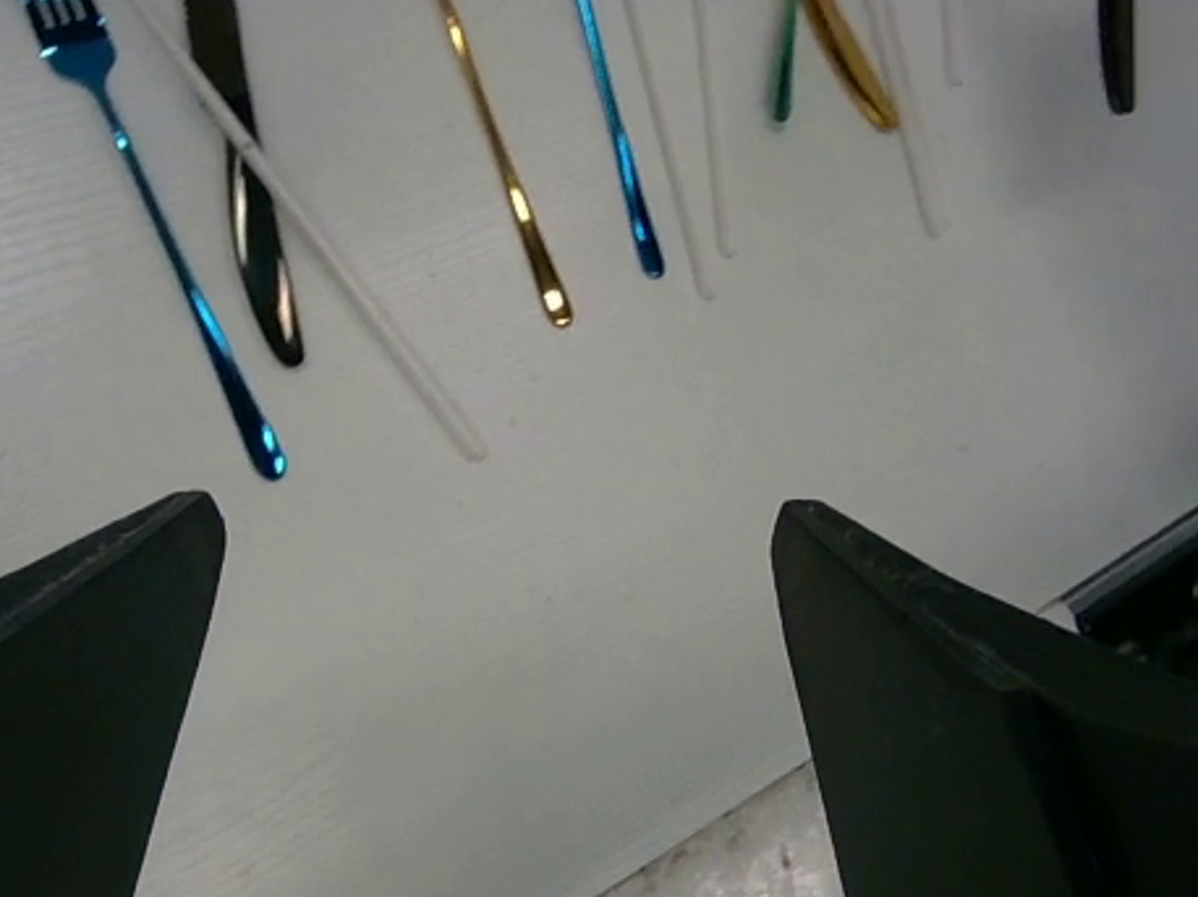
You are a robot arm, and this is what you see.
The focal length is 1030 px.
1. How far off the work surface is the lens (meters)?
0.387
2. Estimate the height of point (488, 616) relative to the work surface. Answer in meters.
0.000
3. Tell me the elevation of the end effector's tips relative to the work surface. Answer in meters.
0.245
